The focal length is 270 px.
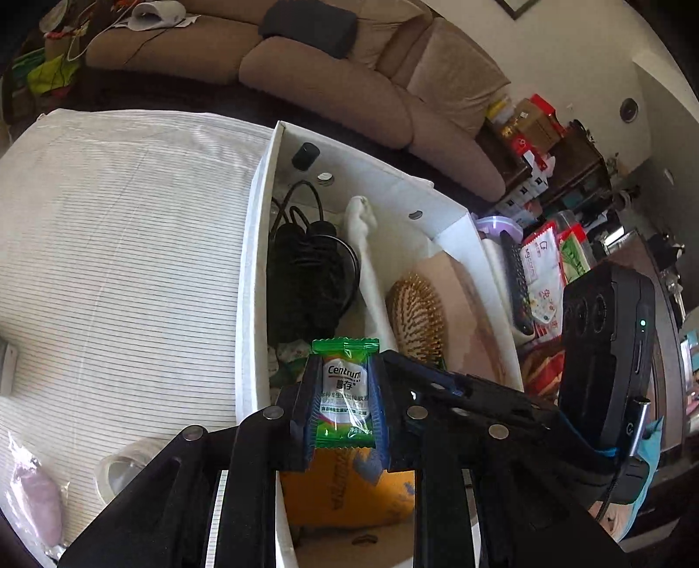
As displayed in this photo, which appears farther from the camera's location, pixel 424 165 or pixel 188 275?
pixel 424 165

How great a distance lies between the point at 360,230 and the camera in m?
0.252

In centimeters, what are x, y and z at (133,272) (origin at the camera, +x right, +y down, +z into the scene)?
(-20.1, -1.7, 20.0)

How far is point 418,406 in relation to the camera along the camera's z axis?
0.081 m

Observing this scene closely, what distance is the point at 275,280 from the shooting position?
21.9cm

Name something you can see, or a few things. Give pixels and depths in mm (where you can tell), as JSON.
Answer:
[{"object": "white box", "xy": [251, 280], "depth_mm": 150}, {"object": "green Centrum sachet", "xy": [346, 396], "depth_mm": 107}, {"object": "pale jar", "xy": [127, 463]}, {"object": "striped counter", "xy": [131, 245], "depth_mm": 207}]

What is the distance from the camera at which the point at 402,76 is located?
3.305 feet

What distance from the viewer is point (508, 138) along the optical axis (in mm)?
1335

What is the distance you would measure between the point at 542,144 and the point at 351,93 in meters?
1.694

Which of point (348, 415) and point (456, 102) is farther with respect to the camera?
point (456, 102)

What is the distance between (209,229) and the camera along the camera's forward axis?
26.2 centimetres

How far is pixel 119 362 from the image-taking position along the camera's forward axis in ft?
0.540

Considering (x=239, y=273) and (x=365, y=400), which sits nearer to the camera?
(x=365, y=400)

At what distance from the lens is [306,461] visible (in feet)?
0.221

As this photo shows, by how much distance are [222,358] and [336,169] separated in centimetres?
23.7

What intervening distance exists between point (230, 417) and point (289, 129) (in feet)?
0.920

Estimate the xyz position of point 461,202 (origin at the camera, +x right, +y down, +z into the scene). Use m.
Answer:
(0.564, -0.415, 1.147)

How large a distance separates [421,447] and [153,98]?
1.024 meters
